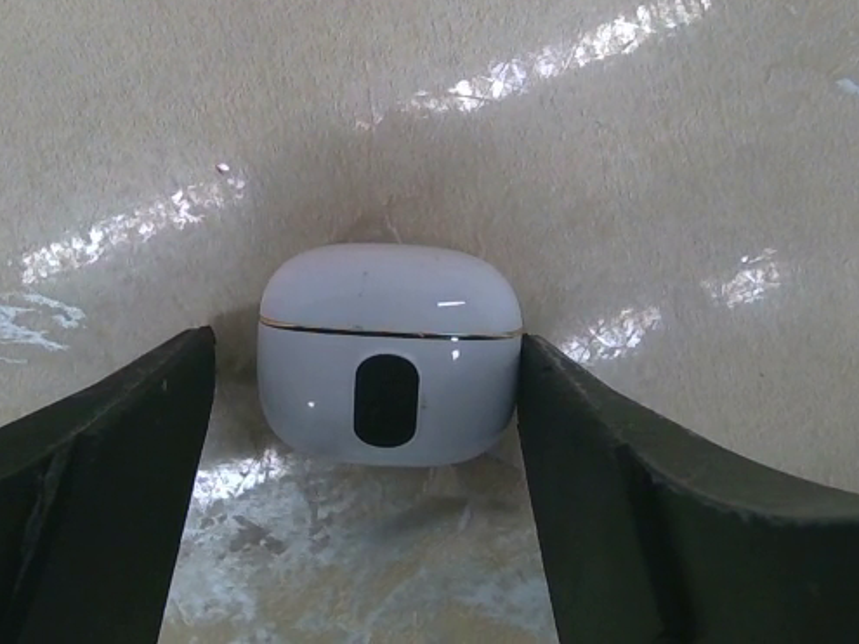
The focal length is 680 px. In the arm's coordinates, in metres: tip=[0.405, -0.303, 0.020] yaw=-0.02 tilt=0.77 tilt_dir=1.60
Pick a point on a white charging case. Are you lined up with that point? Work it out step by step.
White charging case: at (386, 341)
Where the gripper would land, going straight down: (362, 344)
Gap right in the image ≈ 0.006 m
Gap up in the image ≈ 0.005 m
Image right, in the arm's axes = (cos(yaw), sin(yaw)) = (cos(-0.02), sin(-0.02)) = (1.000, -0.020)
Image up, in the arm's axes = (-sin(yaw), cos(yaw)) = (0.020, 1.000)
Move = gap right × image right + gap up × image up = 0.006 × (1.000, -0.020) + 0.005 × (0.020, 1.000) = (0.006, 0.005) m
Target = tip + move = (0.405, -0.303) + (0.006, 0.005) = (0.411, -0.298) m
Length of the move = √(0.006² + 0.005²) = 0.008 m
Lined up (within 0.02 m)? 0.008 < 0.02, so yes
